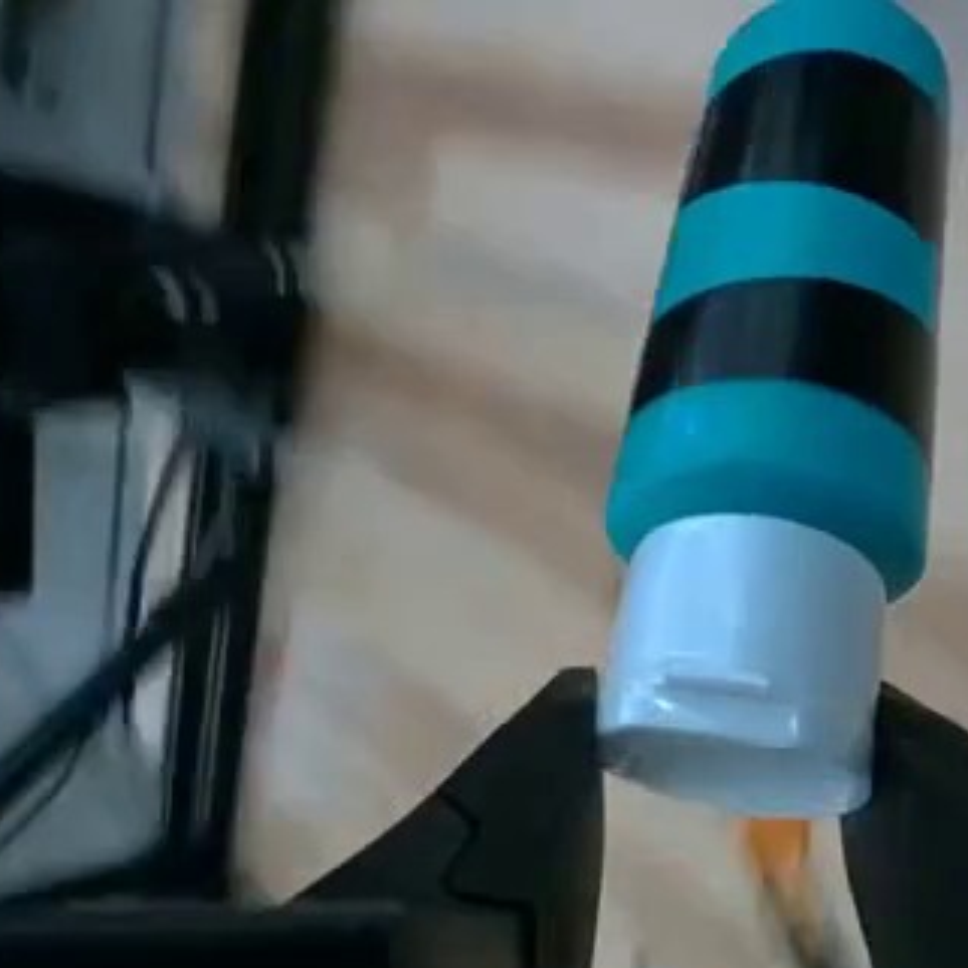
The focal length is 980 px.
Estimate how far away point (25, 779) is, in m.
0.556
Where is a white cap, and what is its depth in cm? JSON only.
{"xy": [740, 673], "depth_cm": 8.4}
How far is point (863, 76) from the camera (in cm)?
11.3
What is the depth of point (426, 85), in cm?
46.7
